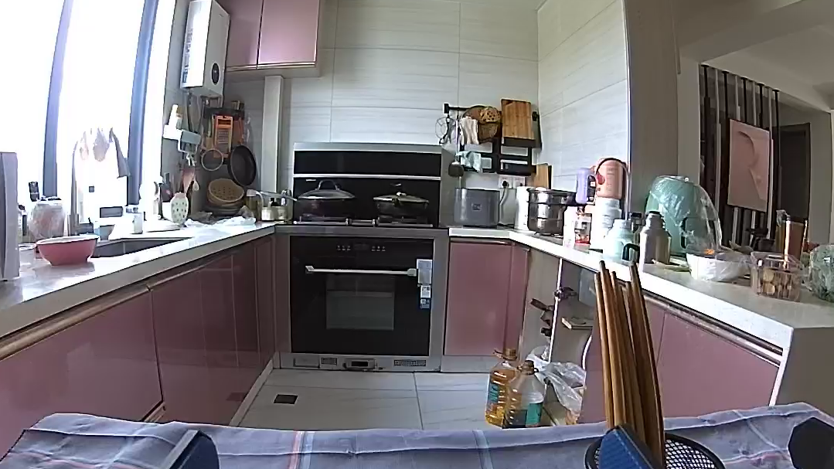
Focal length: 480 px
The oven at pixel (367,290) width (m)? roughly 0.830 meters
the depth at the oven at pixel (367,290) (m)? roughly 2.506 meters
